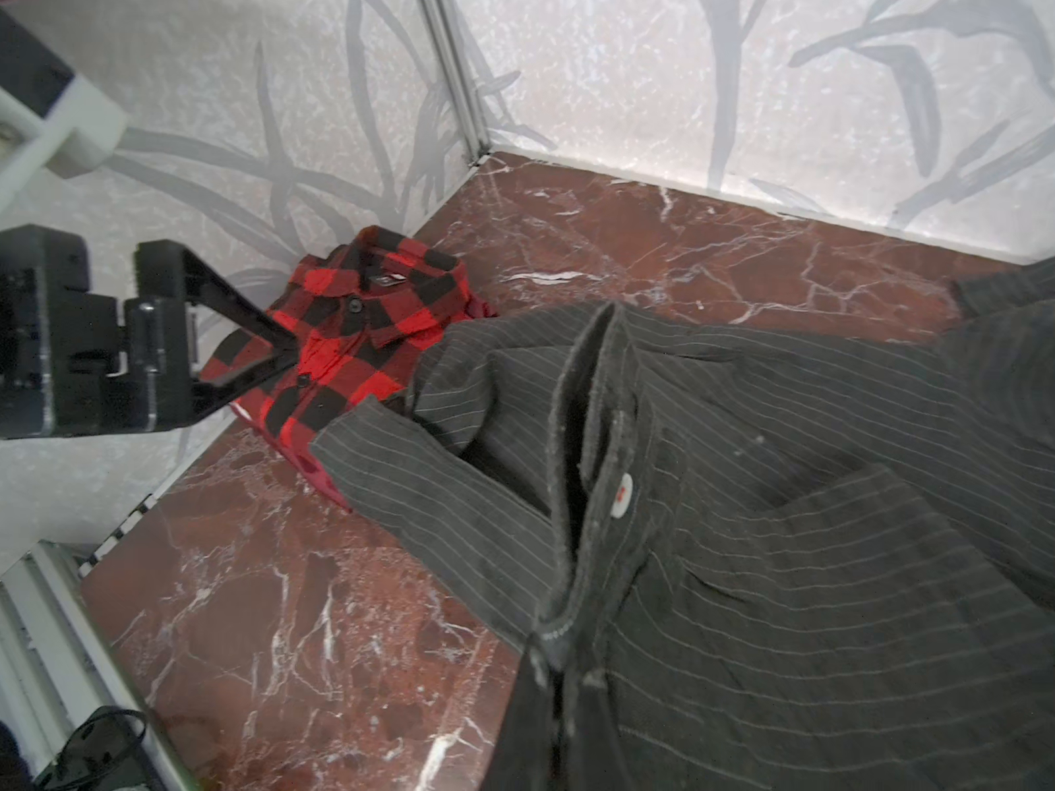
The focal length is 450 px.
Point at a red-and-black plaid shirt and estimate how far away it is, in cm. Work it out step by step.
Position in the image: (363, 331)
Edges: (275, 447), (429, 247)
Size in pixels = sqrt((429 - 275)^2 + (447 - 247)^2) = 252 px
Physical size ≈ 24.1 cm
Distance from the camera = focal length * physical size / size in pixels = 450 * 24.1 / 252 = 43.0 cm
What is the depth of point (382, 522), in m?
0.34
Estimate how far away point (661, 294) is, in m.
0.48
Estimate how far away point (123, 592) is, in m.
0.42
